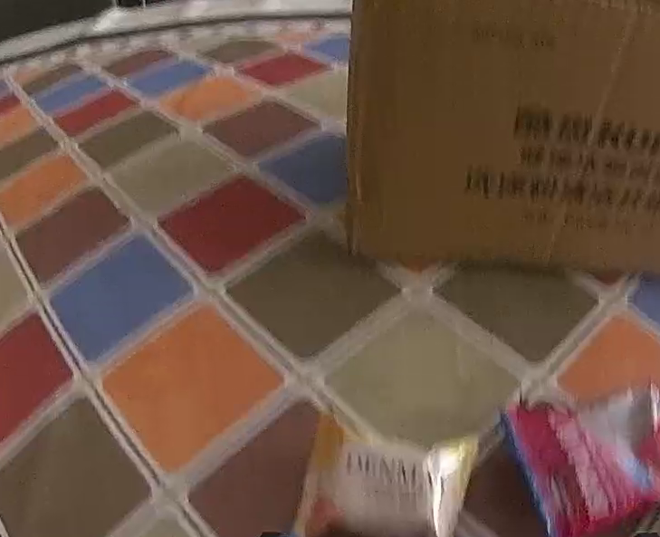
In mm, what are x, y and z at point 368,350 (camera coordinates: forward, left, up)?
(244, -17, -36)

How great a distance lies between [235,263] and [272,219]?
0.126 ft

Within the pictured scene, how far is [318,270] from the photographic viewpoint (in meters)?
0.28

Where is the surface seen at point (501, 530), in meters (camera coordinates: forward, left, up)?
(0.181, -0.061, -0.096)

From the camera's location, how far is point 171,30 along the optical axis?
1.904 ft

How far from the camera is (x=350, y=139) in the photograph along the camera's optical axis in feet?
0.76

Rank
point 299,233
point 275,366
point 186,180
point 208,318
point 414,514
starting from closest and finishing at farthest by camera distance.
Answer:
point 414,514 → point 275,366 → point 208,318 → point 299,233 → point 186,180

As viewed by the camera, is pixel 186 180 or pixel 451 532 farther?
pixel 186 180

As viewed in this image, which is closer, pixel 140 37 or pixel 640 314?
pixel 640 314

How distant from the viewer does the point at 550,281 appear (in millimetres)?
273

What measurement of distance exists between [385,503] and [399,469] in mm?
12

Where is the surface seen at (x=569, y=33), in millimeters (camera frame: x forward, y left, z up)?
(185, -83, 94)

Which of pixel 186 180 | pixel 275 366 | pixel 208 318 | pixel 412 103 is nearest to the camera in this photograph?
pixel 412 103

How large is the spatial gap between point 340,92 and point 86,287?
244mm

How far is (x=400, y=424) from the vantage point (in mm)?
217

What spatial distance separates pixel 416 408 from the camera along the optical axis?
0.22m

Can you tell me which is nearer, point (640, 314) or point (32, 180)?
point (640, 314)

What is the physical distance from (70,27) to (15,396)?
61.4 centimetres

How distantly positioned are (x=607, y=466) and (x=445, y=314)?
10.9cm

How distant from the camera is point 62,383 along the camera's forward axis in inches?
9.48

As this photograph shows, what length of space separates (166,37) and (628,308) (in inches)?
21.00

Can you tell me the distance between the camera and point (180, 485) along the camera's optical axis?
202mm

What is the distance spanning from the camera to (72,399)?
0.23 metres
